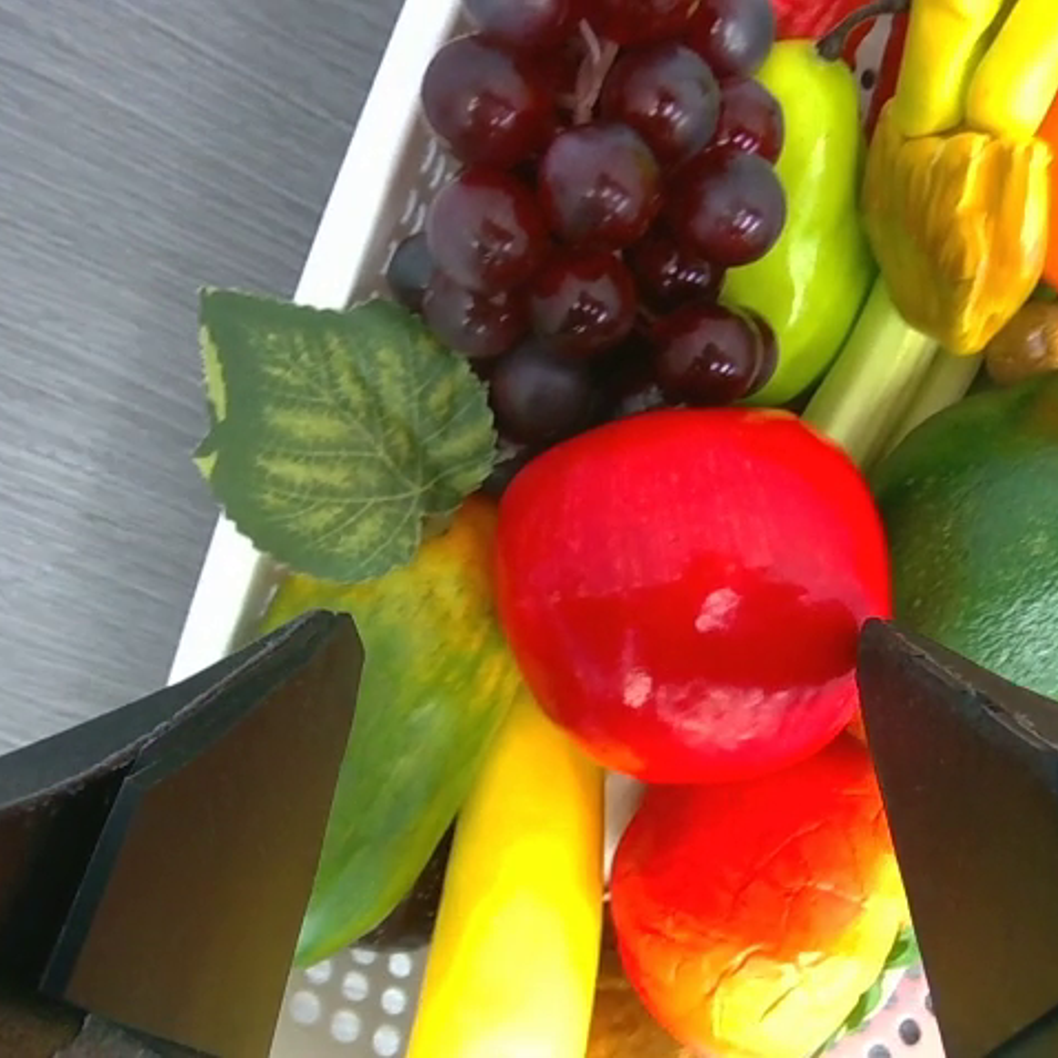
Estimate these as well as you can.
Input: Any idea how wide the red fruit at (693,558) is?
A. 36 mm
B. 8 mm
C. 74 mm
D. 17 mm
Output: C
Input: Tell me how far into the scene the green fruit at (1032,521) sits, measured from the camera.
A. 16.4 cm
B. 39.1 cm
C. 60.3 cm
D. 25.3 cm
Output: A
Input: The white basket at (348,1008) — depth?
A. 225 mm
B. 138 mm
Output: A
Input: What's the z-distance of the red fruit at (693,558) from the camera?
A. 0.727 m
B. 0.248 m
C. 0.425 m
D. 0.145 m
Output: D
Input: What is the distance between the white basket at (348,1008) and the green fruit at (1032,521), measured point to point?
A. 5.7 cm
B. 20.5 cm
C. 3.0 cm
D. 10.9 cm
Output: B
